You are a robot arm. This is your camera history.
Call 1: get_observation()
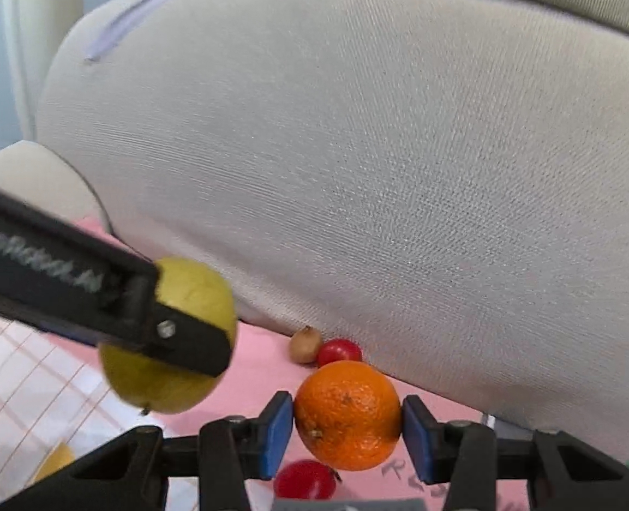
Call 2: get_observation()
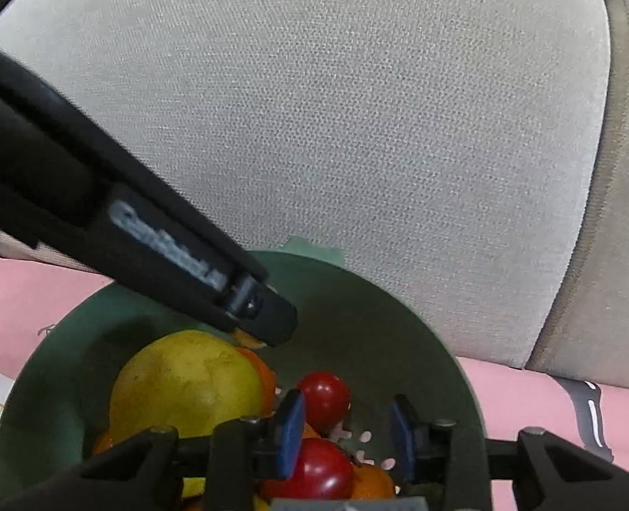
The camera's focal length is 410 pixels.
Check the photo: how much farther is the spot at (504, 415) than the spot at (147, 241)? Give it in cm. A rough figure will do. Taking the spot at (147, 241) as the reference, the spot at (504, 415) is farther away by 13cm.
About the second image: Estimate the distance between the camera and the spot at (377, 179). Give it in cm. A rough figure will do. In camera coordinates, the spot at (377, 179) has a depth of 21cm.
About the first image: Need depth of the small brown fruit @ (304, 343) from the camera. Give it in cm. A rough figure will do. The distance from the camera to the small brown fruit @ (304, 343) is 30cm.
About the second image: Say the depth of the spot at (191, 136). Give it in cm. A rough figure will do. The image puts the spot at (191, 136) at a depth of 22cm.
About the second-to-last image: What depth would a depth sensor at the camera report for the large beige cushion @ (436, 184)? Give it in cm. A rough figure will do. From where the picture was taken, the large beige cushion @ (436, 184) is about 24cm away.
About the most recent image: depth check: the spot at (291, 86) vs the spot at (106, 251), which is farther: Measured from the camera, the farther of the spot at (291, 86) and the spot at (106, 251) is the spot at (291, 86).
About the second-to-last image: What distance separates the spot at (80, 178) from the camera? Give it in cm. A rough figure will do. The estimated depth of the spot at (80, 178) from the camera is 45cm.
